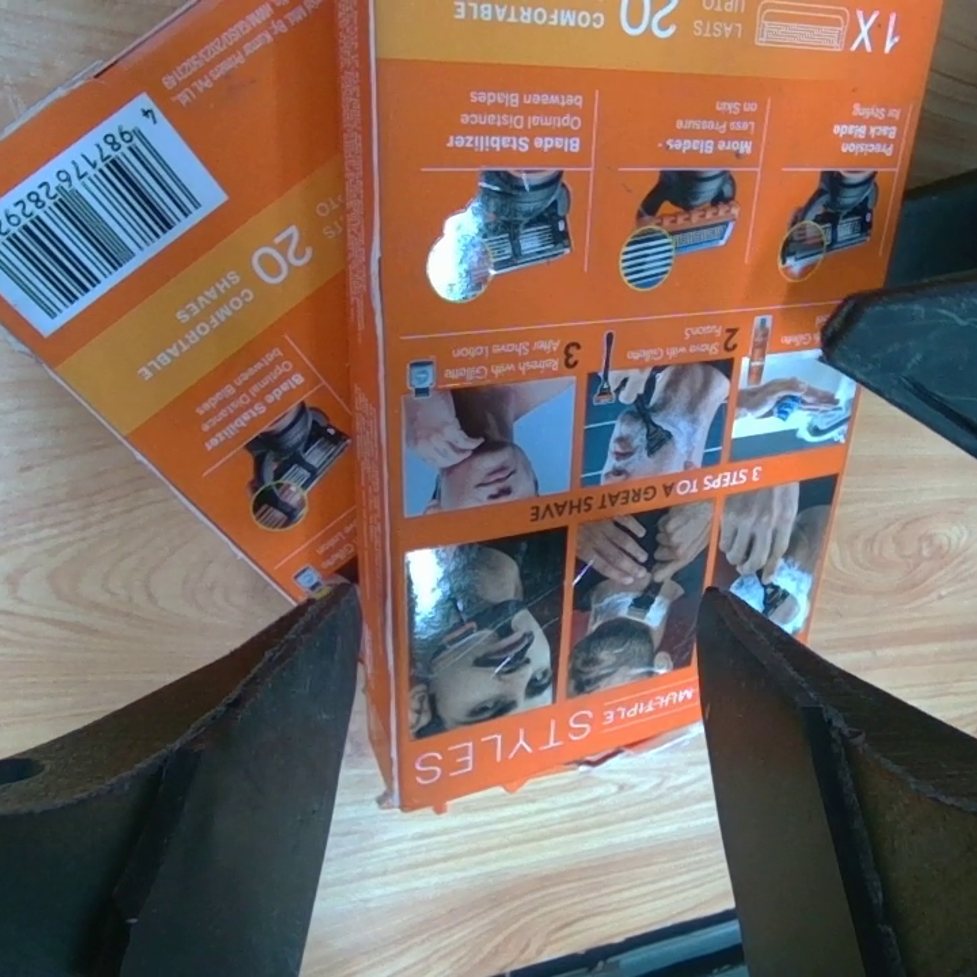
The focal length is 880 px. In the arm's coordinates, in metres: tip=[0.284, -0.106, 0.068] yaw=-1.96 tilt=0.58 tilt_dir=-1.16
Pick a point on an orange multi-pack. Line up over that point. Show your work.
Orange multi-pack: at (624, 158)
Where the gripper would land: (508, 583)
Gap right in the picture ≈ 0.019 m
Gap up in the picture ≈ 0.070 m
Picture right, in the arm's axes = (cos(yaw), sin(yaw)) = (cos(-1.96), sin(-1.96)) = (-0.379, -0.925)
Picture up, in the arm's axes = (-sin(yaw), cos(yaw)) = (0.925, -0.379)
Move = gap right · picture right + gap up · picture up = 0.019 · (-0.379, -0.925) + 0.070 · (0.925, -0.379) = (0.058, -0.044) m
New position = tip + move = (0.284, -0.106) + (0.058, -0.044) = (0.342, -0.150) m
Distance to move = √(0.058² + (-0.044)²) = 0.073 m
Lined up to begin with (within 0.02 m)? 0.073 ≥ 0.02, so no
